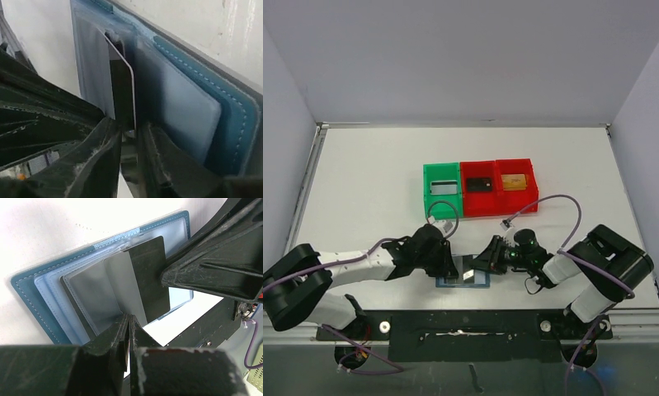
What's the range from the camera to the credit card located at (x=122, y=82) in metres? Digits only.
0.154

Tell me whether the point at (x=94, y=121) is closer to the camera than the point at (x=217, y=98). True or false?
false

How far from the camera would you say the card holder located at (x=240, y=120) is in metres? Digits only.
0.104

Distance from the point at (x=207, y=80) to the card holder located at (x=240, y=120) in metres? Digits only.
0.018

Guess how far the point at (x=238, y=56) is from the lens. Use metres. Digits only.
0.101

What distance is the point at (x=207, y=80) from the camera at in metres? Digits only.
0.114

